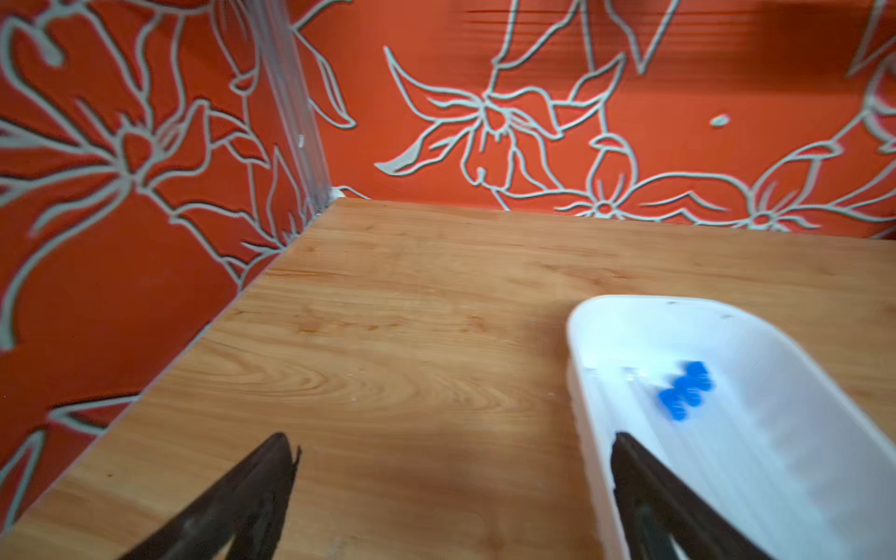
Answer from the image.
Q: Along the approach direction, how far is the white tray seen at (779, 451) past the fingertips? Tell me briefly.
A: About 85 mm along the axis.
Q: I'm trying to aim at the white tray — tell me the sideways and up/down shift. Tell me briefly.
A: Translate 237 mm right and 125 mm down.
